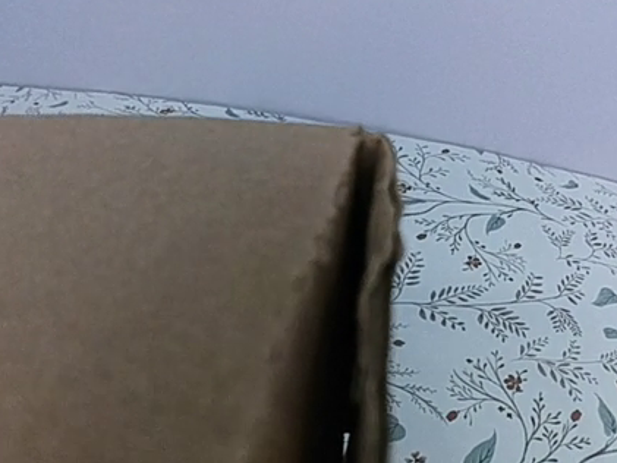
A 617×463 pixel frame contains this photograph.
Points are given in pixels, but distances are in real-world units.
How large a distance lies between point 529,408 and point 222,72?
18.04 inches

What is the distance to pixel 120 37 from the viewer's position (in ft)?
1.774

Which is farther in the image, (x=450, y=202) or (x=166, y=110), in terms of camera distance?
(x=166, y=110)

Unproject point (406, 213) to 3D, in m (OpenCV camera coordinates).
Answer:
(0.084, -0.016, 0.423)

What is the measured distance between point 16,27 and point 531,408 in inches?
28.19

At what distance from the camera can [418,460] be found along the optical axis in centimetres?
25.2

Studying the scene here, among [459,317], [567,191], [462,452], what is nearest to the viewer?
[462,452]

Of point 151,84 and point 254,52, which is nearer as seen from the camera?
point 254,52

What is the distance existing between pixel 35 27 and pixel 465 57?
53.2 cm

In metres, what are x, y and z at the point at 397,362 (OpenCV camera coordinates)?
(0.056, 0.083, 0.304)

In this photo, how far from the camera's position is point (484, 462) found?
0.250 metres

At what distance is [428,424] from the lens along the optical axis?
26.9 centimetres

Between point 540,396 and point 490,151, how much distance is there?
30.8cm

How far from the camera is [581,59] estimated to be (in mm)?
428

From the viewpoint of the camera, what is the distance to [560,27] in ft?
1.361

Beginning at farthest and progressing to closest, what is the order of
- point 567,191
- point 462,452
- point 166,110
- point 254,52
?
1. point 166,110
2. point 254,52
3. point 567,191
4. point 462,452

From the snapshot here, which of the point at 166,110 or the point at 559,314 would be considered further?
the point at 166,110

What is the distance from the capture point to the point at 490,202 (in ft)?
1.453

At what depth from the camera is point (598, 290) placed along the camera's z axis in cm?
35.8

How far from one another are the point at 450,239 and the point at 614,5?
0.940 ft

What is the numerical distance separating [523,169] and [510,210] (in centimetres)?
8.7

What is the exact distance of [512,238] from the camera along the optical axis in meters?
0.405

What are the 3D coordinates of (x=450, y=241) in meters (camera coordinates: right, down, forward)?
(0.116, 0.008, 0.397)
